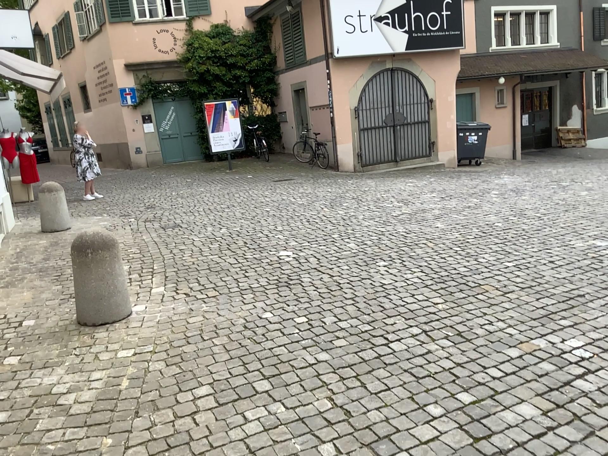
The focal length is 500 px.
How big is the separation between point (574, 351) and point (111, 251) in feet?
10.4

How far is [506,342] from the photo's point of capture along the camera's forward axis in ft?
10.2

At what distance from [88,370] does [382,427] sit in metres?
1.77

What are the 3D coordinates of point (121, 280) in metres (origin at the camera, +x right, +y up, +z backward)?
(-1.33, -0.39, -3.79)

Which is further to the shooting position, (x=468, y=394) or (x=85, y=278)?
(x=85, y=278)

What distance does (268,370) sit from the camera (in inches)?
114

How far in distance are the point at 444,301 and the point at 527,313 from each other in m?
0.57

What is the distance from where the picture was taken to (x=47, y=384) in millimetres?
2861

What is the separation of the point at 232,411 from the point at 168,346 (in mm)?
897

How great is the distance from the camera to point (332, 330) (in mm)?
3391

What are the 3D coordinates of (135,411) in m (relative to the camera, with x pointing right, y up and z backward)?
(-0.83, -0.93, -2.57)

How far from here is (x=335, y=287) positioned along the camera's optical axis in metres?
4.18

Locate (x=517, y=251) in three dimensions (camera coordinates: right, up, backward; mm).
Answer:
(2140, -230, -4922)

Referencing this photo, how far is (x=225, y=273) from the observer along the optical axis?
4684mm

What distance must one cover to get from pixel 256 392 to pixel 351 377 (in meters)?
0.53

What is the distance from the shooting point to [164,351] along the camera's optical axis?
3.19m

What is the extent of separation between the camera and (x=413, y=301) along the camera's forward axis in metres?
3.79

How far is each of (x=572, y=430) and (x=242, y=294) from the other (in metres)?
2.55

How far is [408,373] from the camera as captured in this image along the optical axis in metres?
2.81
